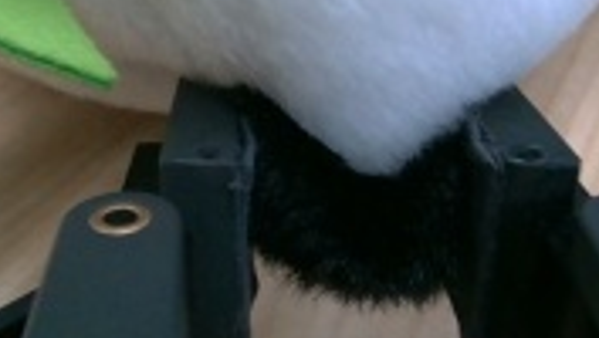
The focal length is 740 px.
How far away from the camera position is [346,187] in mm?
89

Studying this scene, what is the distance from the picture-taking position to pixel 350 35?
0.08 m

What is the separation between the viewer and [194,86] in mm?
91

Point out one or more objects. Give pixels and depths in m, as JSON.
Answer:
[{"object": "black plush limb", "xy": [340, 238], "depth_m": 0.088}]

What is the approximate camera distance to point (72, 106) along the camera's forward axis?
14.0cm

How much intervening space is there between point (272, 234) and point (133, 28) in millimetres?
30

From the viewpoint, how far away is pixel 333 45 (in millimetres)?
77

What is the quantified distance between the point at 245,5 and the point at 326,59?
1.0 cm

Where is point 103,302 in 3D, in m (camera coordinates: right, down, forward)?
(-0.016, 0.011, 0.061)

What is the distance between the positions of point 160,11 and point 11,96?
0.07m

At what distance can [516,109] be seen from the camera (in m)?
0.09

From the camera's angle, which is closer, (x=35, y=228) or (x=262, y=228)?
(x=262, y=228)

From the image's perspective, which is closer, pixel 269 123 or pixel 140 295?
pixel 140 295

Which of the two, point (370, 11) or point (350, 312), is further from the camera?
point (350, 312)

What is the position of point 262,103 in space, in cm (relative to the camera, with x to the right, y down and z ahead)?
(-0.5, -0.8, 8.7)

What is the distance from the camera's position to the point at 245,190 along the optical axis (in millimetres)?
78

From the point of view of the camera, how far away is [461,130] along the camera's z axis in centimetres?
8.7
